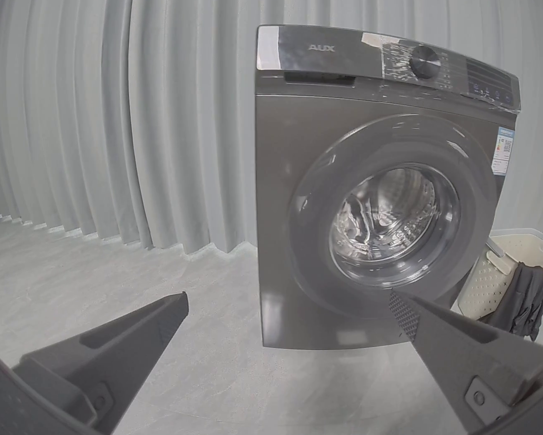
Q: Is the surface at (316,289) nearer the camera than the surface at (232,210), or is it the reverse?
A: The surface at (316,289).
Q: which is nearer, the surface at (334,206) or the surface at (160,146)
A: The surface at (334,206).
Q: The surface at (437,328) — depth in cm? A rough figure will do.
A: 6 cm.
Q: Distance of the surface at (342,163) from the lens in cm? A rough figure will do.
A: 34 cm.
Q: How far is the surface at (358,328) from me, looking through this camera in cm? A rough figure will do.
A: 57 cm.
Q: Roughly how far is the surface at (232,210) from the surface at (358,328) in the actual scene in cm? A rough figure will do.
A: 73 cm.
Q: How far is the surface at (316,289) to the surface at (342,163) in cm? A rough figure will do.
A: 28 cm.
